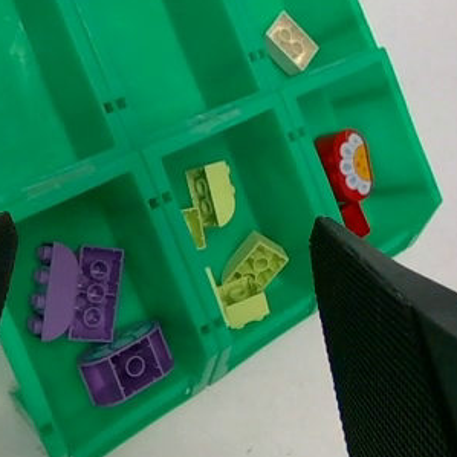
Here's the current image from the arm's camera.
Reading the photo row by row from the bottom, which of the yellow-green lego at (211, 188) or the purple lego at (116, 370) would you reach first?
The purple lego.
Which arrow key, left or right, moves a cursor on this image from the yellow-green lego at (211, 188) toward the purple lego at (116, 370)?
Left.
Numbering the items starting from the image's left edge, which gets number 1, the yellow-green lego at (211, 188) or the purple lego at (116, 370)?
The purple lego.
